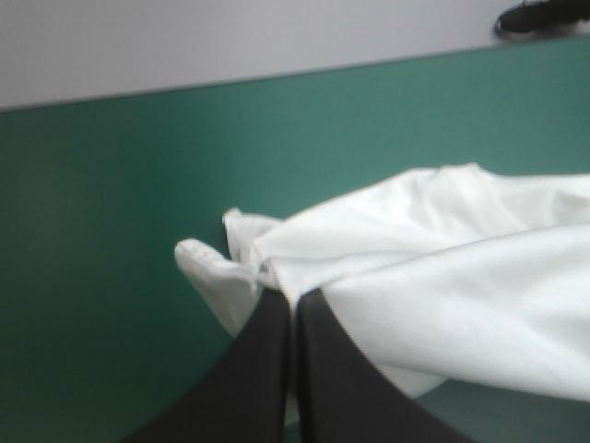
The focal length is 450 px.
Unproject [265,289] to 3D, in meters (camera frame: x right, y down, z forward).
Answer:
(-0.007, 0.023, 0.115)

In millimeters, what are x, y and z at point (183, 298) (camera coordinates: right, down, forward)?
(-76, 70, 322)

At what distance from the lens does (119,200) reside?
35.0 cm

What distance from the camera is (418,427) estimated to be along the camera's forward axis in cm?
6.1

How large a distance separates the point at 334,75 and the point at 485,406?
282 mm

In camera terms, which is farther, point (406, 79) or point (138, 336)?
point (406, 79)

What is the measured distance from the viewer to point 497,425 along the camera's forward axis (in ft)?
0.99

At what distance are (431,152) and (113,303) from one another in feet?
0.88

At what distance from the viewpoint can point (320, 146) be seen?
374 mm

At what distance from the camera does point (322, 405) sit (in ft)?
0.22

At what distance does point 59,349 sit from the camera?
0.31 m

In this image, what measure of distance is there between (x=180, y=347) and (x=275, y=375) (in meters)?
0.25

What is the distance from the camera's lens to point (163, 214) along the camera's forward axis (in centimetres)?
34.6

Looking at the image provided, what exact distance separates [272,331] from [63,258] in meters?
0.29

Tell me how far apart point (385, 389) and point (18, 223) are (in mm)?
345

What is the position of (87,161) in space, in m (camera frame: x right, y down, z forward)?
(-0.161, -0.030, 0.363)

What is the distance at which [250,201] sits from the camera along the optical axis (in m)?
0.35

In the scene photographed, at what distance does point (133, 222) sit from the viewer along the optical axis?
343 millimetres

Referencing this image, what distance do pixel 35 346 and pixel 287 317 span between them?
27.9cm
